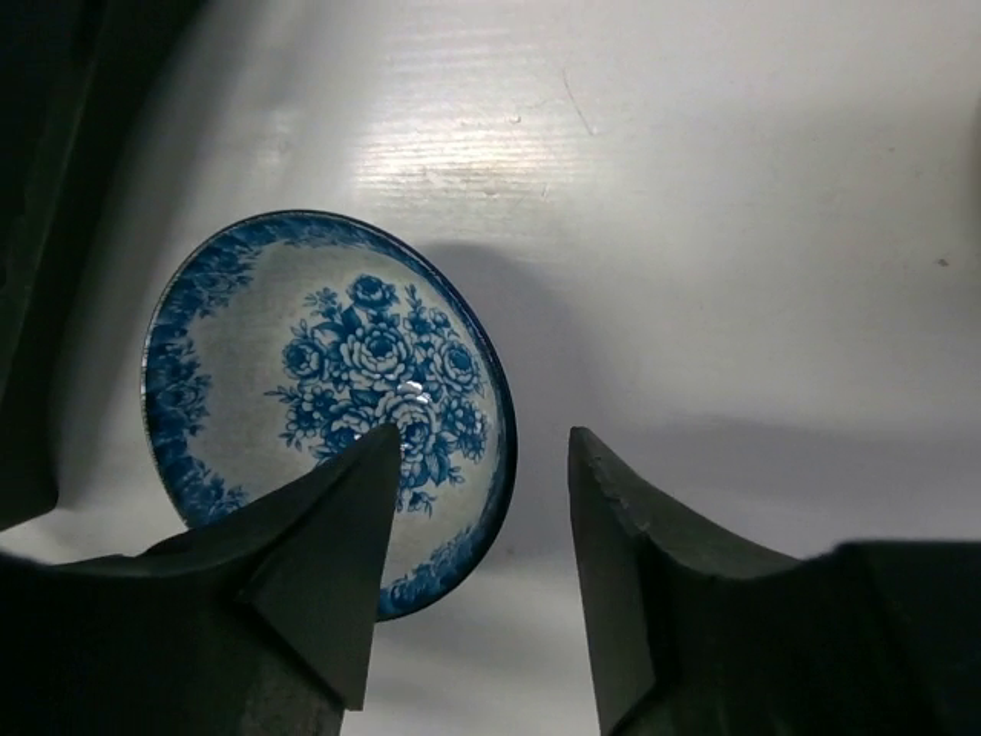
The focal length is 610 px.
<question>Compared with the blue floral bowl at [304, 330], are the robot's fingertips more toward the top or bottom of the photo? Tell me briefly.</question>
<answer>The robot's fingertips are nearer the bottom of the photo than the blue floral bowl at [304, 330].</answer>
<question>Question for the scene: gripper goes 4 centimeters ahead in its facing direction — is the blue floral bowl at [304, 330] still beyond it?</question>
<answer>yes</answer>
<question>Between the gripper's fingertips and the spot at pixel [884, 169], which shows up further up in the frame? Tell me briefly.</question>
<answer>In the frame, the spot at pixel [884, 169] appears further up.</answer>
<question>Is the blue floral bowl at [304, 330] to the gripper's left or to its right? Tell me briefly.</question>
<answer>Easy: left.</answer>
